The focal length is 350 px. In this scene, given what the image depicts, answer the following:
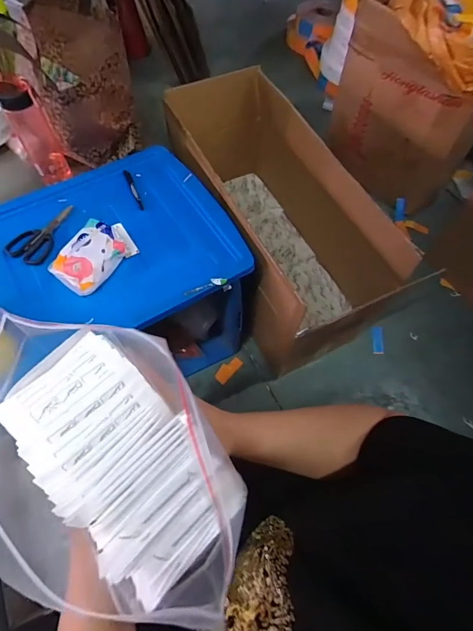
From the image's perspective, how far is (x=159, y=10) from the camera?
1.532 metres

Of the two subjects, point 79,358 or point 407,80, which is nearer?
point 79,358

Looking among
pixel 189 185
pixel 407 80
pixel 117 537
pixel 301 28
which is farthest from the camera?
pixel 301 28

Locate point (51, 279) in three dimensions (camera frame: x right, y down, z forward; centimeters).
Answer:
(-37.2, -7.3, 70.2)

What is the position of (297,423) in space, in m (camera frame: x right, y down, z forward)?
(0.070, 0.124, 0.401)

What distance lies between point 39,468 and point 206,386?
2.734ft

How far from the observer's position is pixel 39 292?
689 millimetres

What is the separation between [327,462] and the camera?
384mm

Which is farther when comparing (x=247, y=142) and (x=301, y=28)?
(x=301, y=28)

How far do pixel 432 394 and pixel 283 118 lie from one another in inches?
38.06

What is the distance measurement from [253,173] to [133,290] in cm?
84.6

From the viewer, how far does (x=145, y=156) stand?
0.870 metres

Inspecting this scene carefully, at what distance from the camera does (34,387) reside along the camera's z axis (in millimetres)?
278

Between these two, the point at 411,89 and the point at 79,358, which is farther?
the point at 411,89

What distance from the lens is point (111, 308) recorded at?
2.206 ft

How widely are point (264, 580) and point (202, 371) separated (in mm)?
774

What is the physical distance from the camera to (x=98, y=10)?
2.698 feet

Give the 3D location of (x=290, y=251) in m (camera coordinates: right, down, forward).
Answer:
(0.182, -0.215, 1.175)

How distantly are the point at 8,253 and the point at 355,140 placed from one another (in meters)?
1.263

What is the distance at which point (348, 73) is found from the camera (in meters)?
1.284

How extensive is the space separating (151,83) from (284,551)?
7.212 feet

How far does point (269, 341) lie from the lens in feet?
3.304

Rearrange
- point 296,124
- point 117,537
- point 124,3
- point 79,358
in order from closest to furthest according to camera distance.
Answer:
point 117,537 < point 79,358 < point 296,124 < point 124,3
